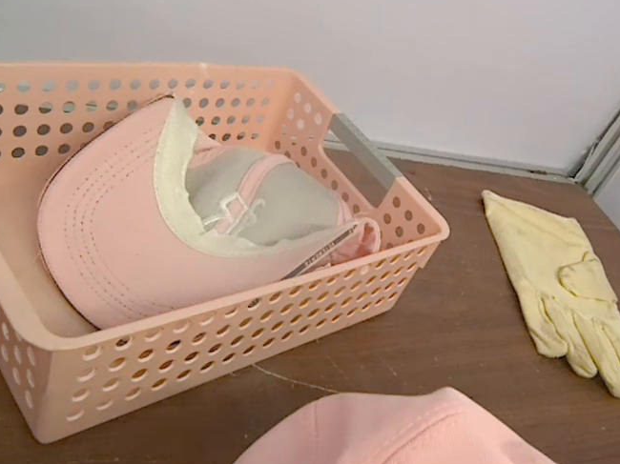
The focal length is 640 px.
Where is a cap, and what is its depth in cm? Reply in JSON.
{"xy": [178, 220], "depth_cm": 43.5}
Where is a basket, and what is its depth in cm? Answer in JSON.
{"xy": [0, 121], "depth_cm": 40.8}
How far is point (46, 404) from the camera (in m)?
0.296
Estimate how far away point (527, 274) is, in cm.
62.5
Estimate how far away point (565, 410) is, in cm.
51.9
